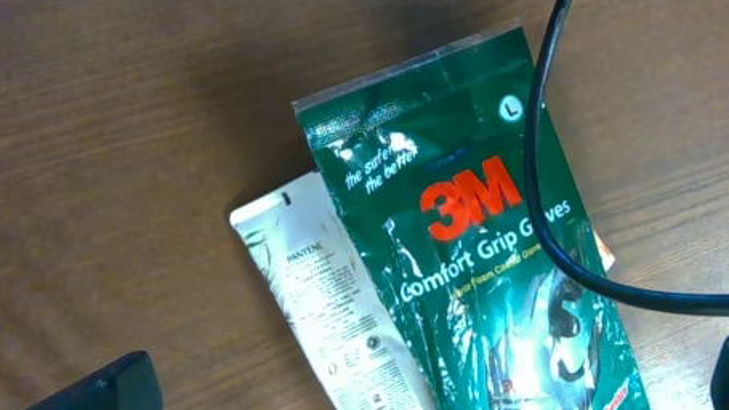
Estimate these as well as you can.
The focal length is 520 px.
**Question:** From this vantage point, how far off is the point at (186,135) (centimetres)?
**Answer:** 32.5 cm from the camera.

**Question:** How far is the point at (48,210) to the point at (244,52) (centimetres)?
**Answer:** Around 14.5 cm, point to point.

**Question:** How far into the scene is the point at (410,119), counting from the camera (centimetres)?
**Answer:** It's about 26.2 cm away.

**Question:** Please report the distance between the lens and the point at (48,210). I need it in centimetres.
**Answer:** I'd say 32.0 cm.

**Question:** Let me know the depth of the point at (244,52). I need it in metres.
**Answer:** I'd estimate 0.328 m.

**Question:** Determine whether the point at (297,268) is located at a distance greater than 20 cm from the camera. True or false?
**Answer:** true

